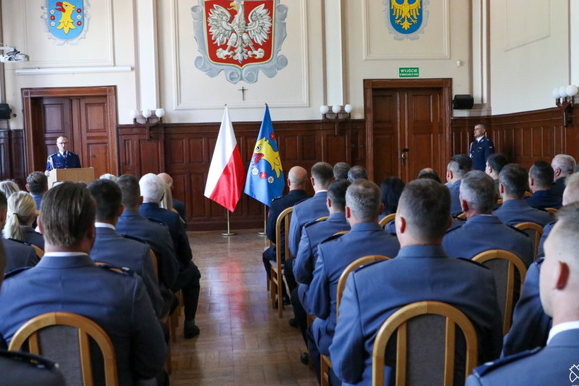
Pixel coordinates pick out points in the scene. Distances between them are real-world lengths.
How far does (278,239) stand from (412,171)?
658 cm

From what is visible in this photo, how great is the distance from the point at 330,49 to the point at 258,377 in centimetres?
751

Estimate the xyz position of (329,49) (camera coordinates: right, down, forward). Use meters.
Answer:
(0.69, -2.45, 10.15)

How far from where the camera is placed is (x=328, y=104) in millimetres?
10183

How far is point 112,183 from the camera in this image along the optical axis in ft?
9.10

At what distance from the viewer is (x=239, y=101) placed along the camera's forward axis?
10068 mm

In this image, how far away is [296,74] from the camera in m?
10.1

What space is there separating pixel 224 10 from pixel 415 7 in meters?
3.31

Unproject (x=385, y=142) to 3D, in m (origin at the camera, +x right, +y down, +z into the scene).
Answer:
(1.71, -0.90, 10.55)

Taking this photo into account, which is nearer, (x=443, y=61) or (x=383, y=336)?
(x=383, y=336)

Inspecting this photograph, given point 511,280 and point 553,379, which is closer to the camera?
point 553,379

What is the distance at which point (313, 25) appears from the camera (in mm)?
10117

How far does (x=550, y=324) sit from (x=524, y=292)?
0.13m

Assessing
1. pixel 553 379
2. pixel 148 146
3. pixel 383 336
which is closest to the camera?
pixel 553 379

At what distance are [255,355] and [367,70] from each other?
7193mm

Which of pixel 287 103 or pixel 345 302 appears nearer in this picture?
pixel 345 302

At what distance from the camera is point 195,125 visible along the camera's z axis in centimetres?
996

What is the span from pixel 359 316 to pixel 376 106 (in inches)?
349

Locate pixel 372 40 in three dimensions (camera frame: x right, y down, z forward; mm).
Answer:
(1436, -2641, 10225)

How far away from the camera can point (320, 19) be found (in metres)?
10.1

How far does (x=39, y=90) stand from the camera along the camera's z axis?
32.1 ft

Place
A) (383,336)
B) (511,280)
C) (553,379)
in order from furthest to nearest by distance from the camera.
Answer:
(511,280) > (383,336) > (553,379)

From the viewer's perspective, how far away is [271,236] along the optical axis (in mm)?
5103
